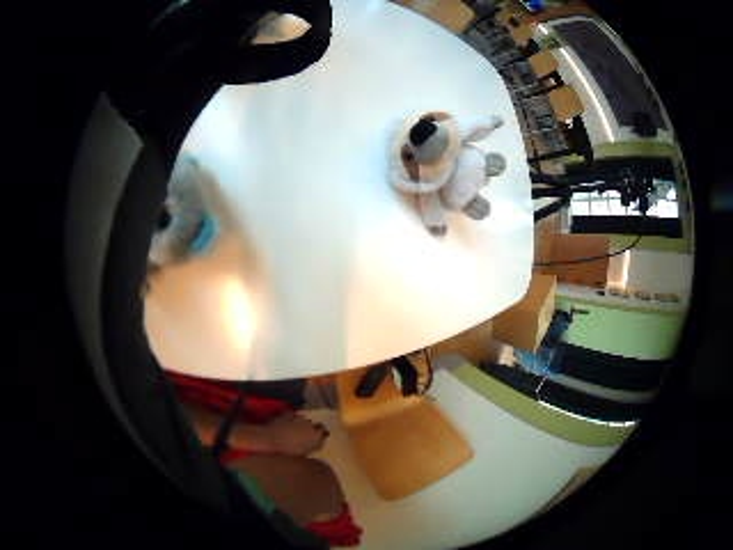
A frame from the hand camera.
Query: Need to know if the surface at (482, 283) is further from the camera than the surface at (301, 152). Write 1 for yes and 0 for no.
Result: 1
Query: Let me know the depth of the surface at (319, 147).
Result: approximately 0.139 metres
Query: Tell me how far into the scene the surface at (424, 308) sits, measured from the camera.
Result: approximately 0.217 metres
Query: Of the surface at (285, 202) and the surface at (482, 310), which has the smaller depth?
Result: the surface at (285, 202)
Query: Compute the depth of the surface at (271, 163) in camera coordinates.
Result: approximately 0.126 metres
